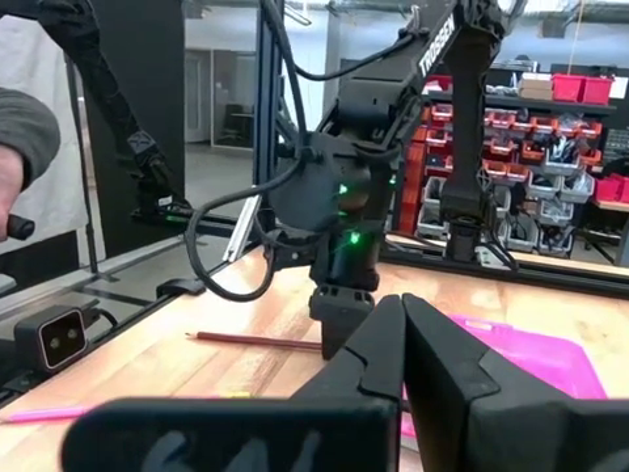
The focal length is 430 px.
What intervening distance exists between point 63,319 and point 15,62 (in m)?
2.069

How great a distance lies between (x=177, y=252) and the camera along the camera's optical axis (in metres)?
2.978

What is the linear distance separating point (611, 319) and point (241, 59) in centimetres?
478.7

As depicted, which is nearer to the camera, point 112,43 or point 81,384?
point 81,384

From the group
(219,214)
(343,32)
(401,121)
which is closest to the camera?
(401,121)

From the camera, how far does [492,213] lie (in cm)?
66.6

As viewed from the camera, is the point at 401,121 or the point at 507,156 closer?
the point at 401,121

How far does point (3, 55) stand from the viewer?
1938 millimetres

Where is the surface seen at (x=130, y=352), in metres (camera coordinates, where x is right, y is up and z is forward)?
(-0.184, -0.117, 0.446)

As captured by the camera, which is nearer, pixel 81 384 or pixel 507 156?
pixel 81 384

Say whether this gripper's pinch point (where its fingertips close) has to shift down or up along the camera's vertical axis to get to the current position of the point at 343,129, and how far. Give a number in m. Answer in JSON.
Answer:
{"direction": "up", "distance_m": 0.114}

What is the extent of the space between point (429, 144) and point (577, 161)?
28.58 inches

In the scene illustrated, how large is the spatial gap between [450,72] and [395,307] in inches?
20.97

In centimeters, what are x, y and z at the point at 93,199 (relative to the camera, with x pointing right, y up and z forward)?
(-120.0, 19.7, 244.7)

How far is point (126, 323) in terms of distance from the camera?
0.499 meters

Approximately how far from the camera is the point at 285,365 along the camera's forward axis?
0.432 m

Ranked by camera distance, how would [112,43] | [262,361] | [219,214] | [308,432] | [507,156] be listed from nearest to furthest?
[308,432] → [262,361] → [219,214] → [507,156] → [112,43]

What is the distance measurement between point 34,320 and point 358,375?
426 millimetres

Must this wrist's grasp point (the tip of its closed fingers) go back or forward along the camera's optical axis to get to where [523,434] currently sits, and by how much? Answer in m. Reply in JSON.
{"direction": "back", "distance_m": 0.066}

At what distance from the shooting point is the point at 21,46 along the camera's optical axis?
1990 mm

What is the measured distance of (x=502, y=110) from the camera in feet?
6.389

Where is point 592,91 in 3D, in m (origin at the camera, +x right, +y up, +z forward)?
(1.273, 0.664, 1.806)

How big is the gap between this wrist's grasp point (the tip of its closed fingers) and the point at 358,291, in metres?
0.287

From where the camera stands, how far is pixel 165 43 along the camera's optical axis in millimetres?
2740

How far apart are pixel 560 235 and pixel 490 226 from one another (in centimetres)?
161.4

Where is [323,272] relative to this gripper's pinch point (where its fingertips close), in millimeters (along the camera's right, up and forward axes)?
(-13, -14, 285)

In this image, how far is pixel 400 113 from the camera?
14.41 inches
